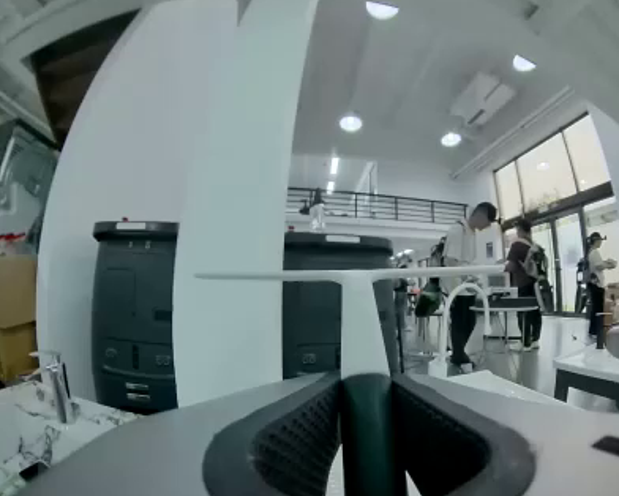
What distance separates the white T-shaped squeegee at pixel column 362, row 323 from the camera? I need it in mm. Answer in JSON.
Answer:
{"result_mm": 120}
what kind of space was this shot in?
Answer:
A bright, high-ceilinged indoor space with white walls, a railed upper level and tall windows.
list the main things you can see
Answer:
A white T-shaped tool in the gripper, dark cabinet-like units, a white pillar, a faucet on a marbled counter, cardboard boxes, tables and some people.
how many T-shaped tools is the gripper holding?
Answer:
just one
